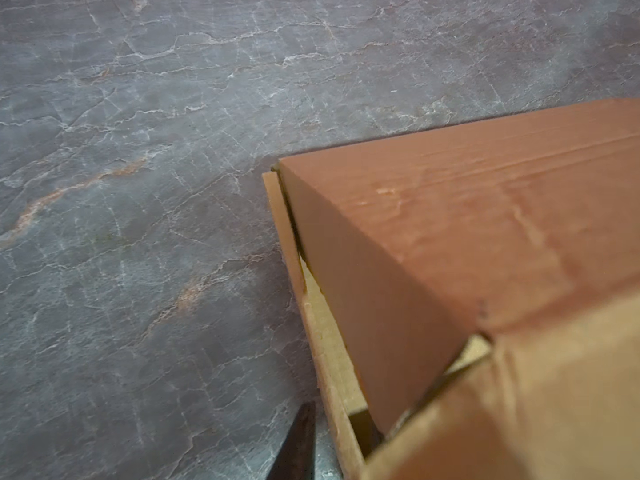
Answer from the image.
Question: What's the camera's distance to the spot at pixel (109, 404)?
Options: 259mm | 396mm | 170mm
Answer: 170mm

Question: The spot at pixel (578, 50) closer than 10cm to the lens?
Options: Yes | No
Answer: No

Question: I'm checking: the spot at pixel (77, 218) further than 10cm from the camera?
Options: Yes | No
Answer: Yes

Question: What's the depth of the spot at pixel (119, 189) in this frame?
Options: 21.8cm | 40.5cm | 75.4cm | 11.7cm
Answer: 21.8cm

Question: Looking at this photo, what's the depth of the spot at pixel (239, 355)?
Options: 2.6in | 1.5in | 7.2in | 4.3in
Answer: 7.2in

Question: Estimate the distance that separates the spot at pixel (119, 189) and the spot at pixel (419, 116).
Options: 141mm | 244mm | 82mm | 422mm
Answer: 244mm

